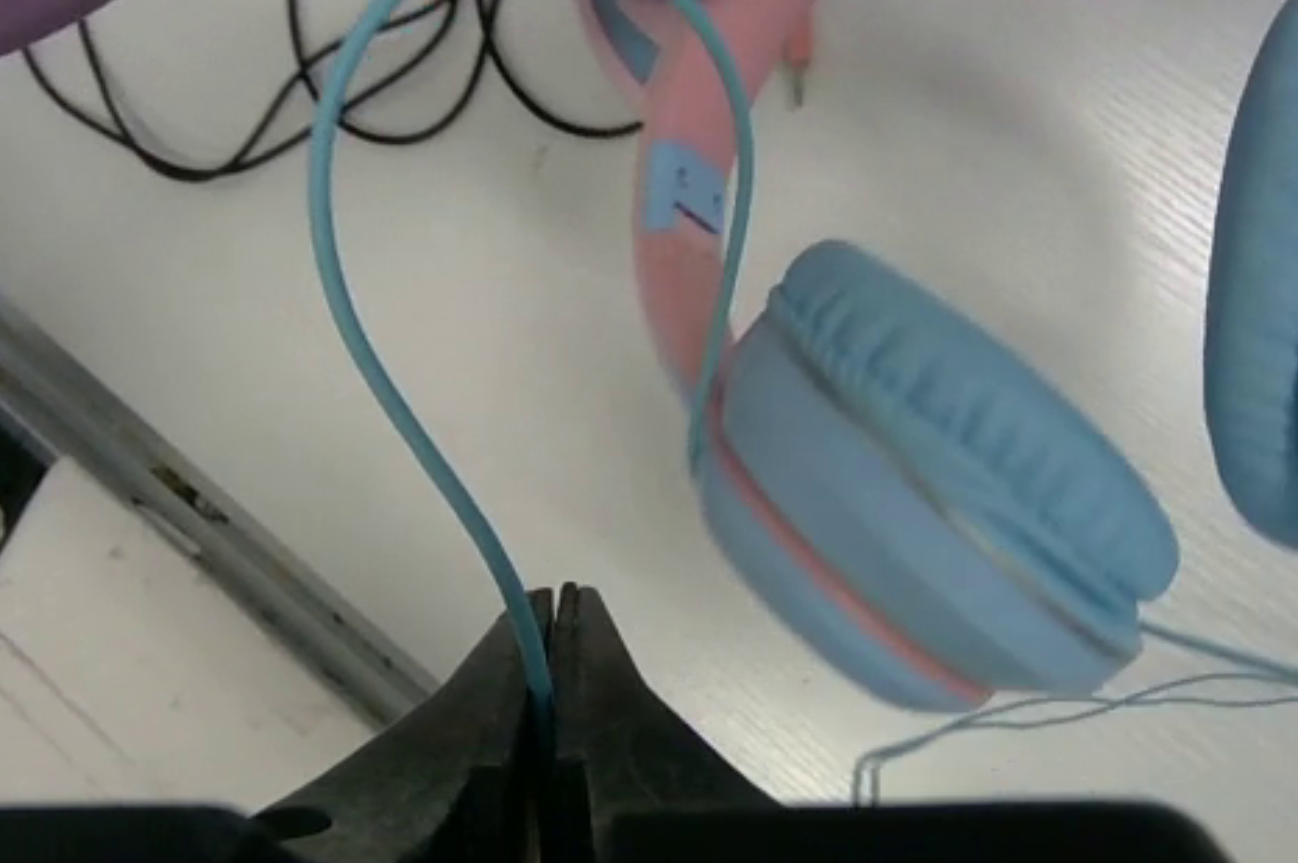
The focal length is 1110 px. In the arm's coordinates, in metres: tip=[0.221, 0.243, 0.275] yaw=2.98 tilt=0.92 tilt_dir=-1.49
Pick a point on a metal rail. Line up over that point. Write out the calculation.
Metal rail: pixel (59, 444)
Spot straight below the gripper: (800, 527)
Gap right in the picture: about -0.320 m
Gap up in the picture: about 0.036 m
Picture right, in the arm's axes = (cos(yaw), sin(yaw)) = (cos(2.98), sin(2.98)) = (-0.987, 0.161)
Picture up, in the arm's axes = (-sin(yaw), cos(yaw)) = (-0.161, -0.987)
Move = gap right * picture right + gap up * picture up = -0.320 * (-0.987, 0.161) + 0.036 * (-0.161, -0.987) = (0.310, -0.087) m
New position = tip + move = (0.221, 0.243) + (0.310, -0.087) = (0.531, 0.156) m
Distance to move = sqrt(0.310^2 + (-0.087)^2) = 0.322 m
Lined up before the move (within 0.02 m)? 0.322 >= 0.02, so no
